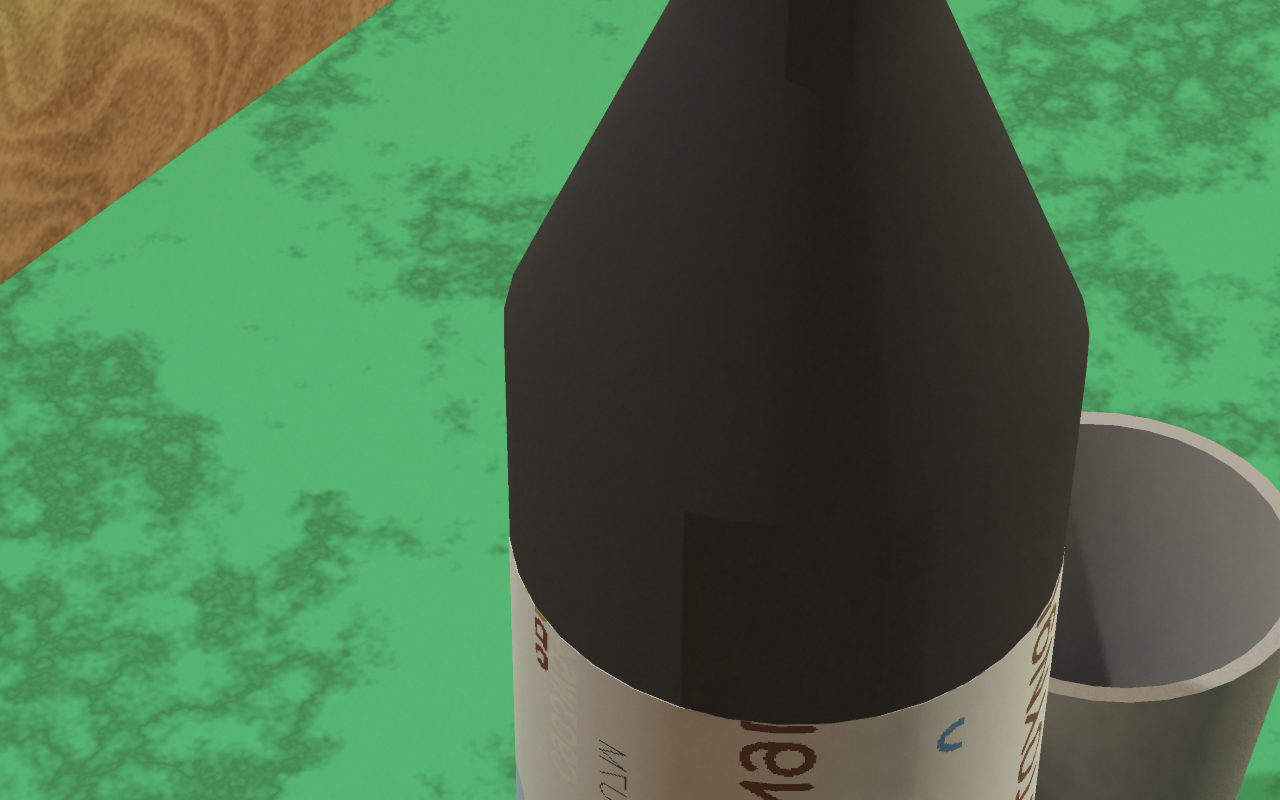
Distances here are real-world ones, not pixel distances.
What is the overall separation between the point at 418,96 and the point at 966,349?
15.07 inches

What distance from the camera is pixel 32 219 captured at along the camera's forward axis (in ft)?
2.617

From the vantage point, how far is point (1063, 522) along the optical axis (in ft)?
1.508

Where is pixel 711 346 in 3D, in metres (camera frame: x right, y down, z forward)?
(0.009, -0.006, 0.419)

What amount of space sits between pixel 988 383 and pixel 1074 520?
170 mm

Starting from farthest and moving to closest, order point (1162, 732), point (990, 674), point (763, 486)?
point (1162, 732) > point (990, 674) > point (763, 486)

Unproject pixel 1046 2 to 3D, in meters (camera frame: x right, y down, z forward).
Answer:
(0.095, -0.093, 0.818)

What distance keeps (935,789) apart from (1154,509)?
135 mm

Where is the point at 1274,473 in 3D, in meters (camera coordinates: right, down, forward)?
(0.128, 0.015, 0.701)

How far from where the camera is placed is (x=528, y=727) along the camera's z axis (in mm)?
485

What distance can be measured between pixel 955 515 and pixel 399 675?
0.247 m

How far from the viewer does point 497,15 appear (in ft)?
2.668

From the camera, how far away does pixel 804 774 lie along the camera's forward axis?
1.493 feet

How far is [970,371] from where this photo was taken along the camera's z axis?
0.425m

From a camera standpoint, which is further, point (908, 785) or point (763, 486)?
point (908, 785)

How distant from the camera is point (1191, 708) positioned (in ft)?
1.766

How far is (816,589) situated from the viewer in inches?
17.01

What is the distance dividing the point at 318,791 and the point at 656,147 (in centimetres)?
24.9

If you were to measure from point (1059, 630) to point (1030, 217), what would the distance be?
0.605 ft

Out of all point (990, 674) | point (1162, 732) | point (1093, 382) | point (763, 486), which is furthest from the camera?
point (1093, 382)

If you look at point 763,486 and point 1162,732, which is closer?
point 763,486

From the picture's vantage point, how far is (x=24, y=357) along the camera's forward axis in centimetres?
72.5
